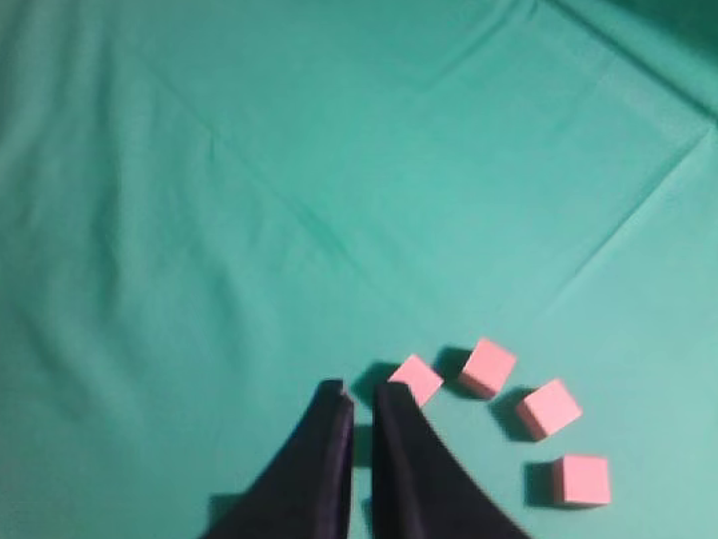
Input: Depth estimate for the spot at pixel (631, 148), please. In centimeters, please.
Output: 61.9 centimeters
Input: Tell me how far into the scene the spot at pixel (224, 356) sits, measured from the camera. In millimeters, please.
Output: 523 millimeters
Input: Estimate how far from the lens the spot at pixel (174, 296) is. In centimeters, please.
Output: 54.7 centimeters
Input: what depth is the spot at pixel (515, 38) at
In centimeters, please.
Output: 67.8 centimeters
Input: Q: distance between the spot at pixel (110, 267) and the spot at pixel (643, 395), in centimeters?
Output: 44.6 centimeters
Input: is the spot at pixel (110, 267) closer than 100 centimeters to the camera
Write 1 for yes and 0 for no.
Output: 1
